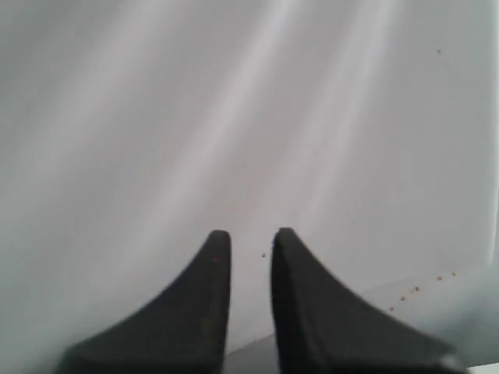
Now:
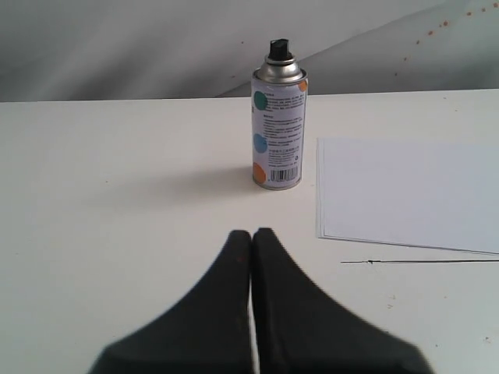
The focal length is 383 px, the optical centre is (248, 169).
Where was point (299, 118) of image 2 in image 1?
out of view
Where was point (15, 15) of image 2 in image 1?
out of view
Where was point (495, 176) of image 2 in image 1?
out of view
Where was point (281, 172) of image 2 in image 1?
out of view
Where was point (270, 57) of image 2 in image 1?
out of view
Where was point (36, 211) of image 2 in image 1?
out of view
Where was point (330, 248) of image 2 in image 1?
out of view
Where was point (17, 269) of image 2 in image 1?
out of view
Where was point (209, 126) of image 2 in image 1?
out of view
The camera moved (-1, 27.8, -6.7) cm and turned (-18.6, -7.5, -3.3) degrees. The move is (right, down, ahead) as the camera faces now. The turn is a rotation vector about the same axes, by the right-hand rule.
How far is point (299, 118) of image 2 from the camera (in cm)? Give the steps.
Match in image 1: out of view, so can't triangulate
Estimated depth ≈ 41.1 cm
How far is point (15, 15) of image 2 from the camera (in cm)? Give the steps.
Match in image 1: out of view, so can't triangulate
Estimated depth ≈ 70.4 cm
